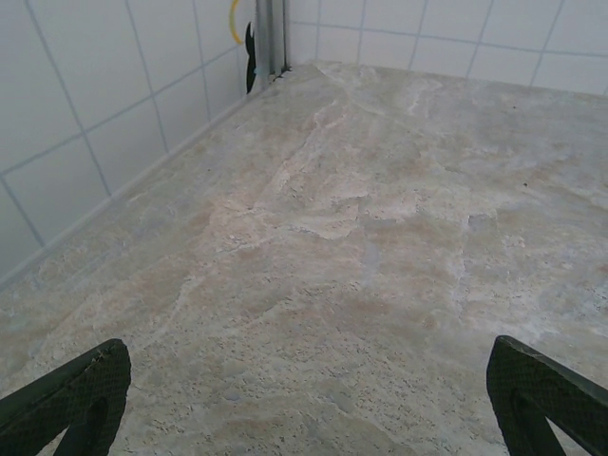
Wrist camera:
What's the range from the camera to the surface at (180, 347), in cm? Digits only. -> 17.5
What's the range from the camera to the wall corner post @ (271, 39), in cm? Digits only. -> 50.9
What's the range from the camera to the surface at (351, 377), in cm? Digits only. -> 16.3
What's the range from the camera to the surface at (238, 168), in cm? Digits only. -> 29.5
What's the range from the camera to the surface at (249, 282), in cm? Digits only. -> 20.5
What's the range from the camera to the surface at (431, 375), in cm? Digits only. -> 16.3
